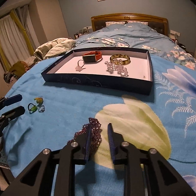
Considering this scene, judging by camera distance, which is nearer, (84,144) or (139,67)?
(84,144)

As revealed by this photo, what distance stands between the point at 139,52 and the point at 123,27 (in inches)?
59.17

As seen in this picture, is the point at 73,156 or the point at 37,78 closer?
the point at 73,156

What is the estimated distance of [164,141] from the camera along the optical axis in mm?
91

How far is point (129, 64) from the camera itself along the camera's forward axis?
0.24 meters

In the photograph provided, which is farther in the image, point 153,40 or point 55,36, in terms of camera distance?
point 55,36

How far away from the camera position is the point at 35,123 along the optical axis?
15.5 cm

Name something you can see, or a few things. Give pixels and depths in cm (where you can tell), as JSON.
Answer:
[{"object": "purple bead bracelet", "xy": [94, 132]}, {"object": "dark blue tray", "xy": [98, 82], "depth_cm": 18.2}]

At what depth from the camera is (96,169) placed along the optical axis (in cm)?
8.8

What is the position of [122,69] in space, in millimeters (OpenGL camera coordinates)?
(60, 72, -216)

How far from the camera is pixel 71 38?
2.46 metres

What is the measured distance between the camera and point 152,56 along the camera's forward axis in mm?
255

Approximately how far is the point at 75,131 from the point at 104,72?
6.29 inches

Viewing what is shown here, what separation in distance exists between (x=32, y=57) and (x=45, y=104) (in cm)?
244.1

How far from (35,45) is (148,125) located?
2.96 metres

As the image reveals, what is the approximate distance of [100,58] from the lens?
0.28 metres

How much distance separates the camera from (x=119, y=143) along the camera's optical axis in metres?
0.08

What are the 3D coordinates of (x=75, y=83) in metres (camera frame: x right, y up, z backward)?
(-0.053, 0.035, -0.213)
